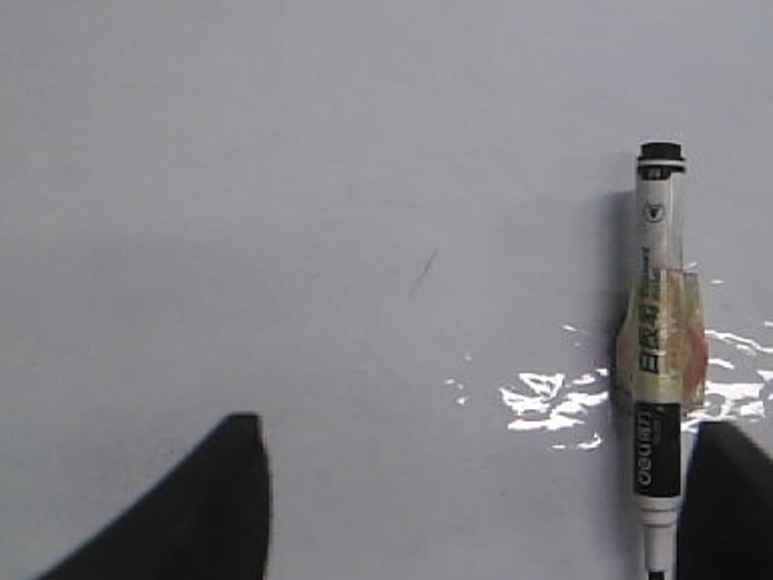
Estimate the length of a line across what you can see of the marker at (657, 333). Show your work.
True size ≈ 12.6 cm
Endpoints: (644, 550), (669, 143)
Size in pixels = √((669 - 644)² + (550 - 143)²) = 408 px
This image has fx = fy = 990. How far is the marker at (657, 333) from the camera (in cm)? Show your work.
Distance = focal length × true size / size in pixels = 990 × 12.6 / 408 = 30.6 cm
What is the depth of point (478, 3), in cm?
34.5
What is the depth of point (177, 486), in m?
0.10
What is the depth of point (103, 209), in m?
0.33
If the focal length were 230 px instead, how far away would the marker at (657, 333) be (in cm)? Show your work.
Distance = focal length × true size / size in pixels = 230 × 12.6 / 408 = 7.1 cm
